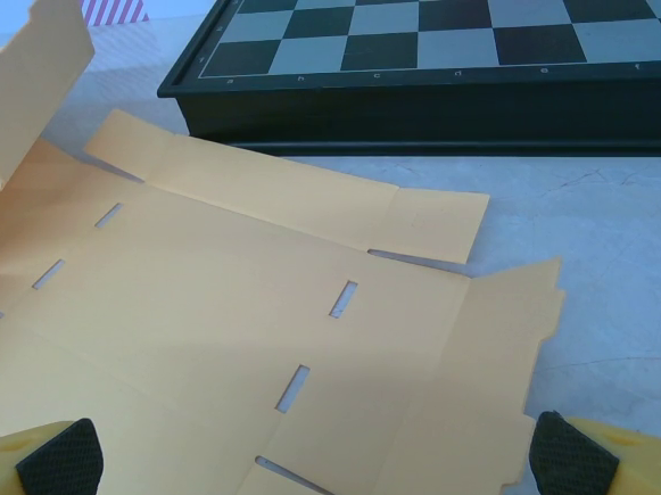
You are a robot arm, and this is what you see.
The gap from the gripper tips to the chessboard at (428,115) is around 19.2 cm.
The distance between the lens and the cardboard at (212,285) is 21.0 cm.
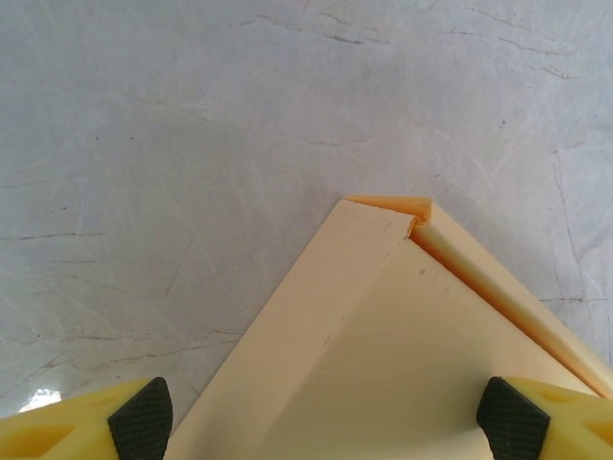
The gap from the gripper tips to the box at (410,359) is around 2.5 cm.
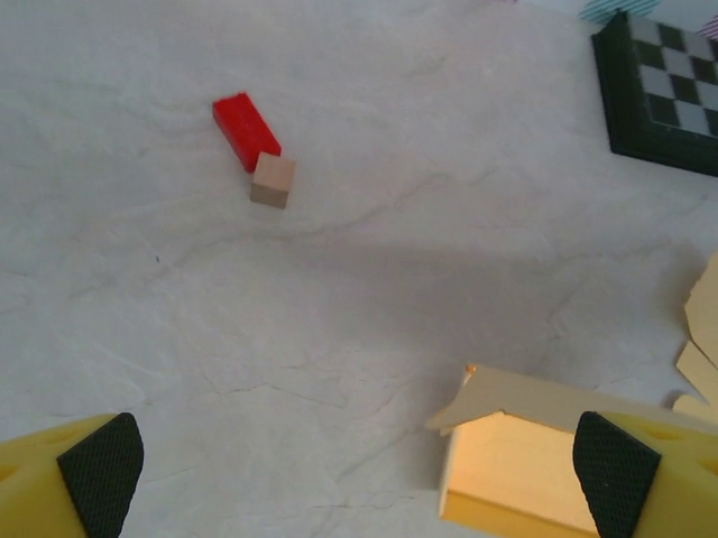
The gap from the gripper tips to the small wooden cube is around 28.2 cm.
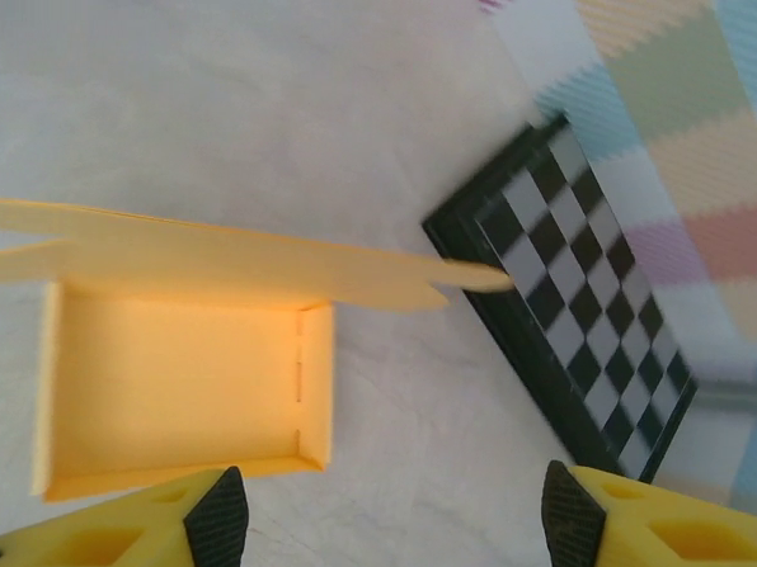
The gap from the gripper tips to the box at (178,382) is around 24.8 cm.
